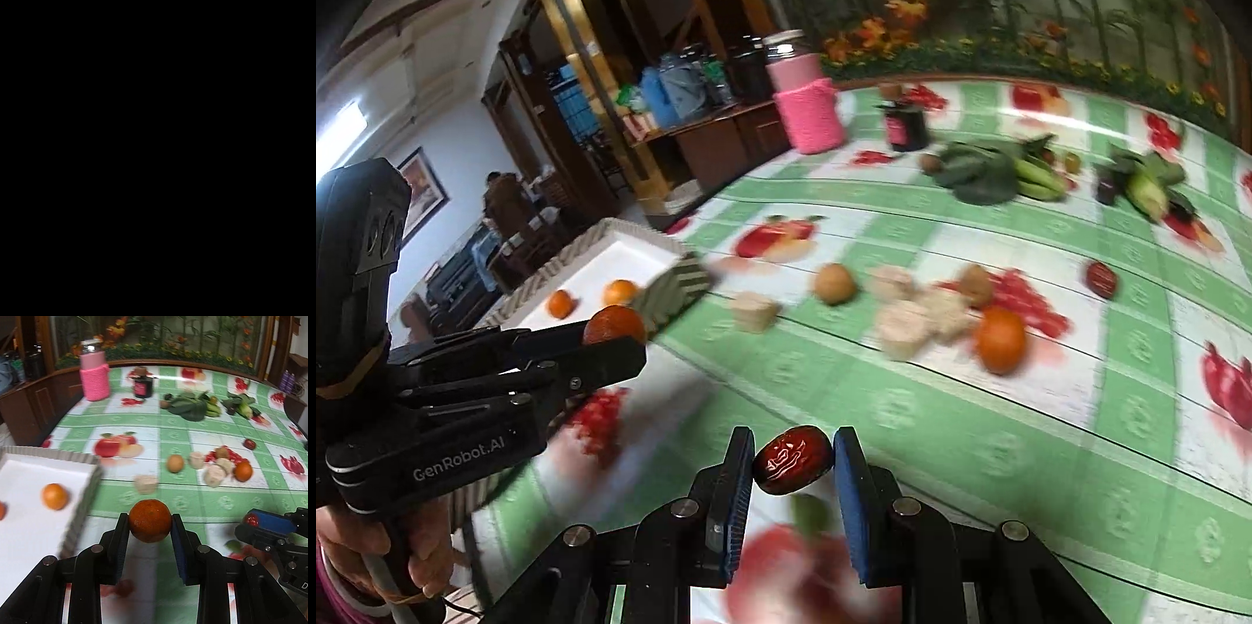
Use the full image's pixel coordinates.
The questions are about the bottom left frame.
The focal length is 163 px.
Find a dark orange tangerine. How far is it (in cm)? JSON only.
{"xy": [150, 521], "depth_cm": 10.6}
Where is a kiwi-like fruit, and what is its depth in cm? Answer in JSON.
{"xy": [221, 452], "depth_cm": 24.9}
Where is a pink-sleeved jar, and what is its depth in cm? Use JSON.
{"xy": [94, 376], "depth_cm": 35.5}
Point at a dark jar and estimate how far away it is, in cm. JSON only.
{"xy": [143, 387], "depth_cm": 39.6}
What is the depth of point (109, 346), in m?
0.894
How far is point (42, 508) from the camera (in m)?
0.185
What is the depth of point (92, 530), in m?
0.180
